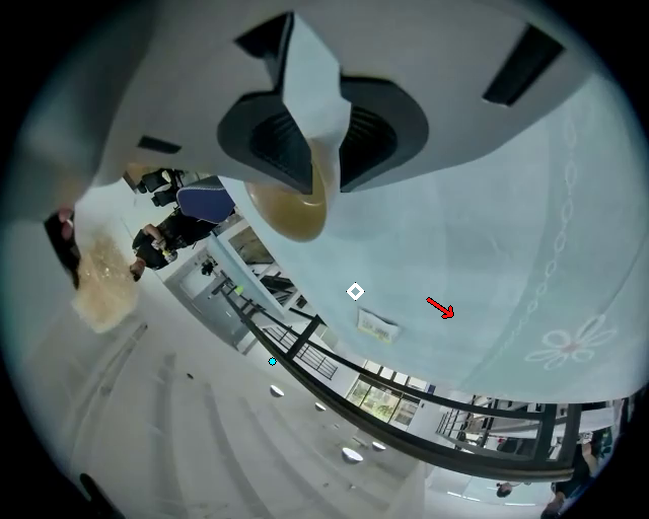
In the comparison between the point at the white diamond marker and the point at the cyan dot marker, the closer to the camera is the point at the white diamond marker.
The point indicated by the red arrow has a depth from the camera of 17.1cm.
